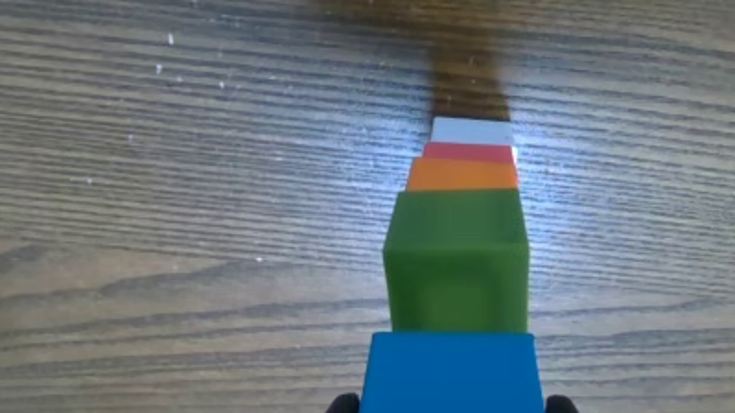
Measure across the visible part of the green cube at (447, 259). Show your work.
Actual span ≈ 2.6 cm
Opposite edges: (385, 259), (527, 259)
Span in pixels = 527 - 385 = 142 px
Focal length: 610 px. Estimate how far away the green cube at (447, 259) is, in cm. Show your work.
Distance from the camera = focal length · actual span / span in pixels = 610 · 2.6 / 142 = 11.2 cm
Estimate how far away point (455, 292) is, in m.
0.110
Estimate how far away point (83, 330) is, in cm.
24.2
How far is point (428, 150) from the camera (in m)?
0.170
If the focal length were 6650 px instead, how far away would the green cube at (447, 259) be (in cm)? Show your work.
Distance from the camera = focal length · actual span / span in pixels = 6650 · 2.6 / 142 = 121.8 cm
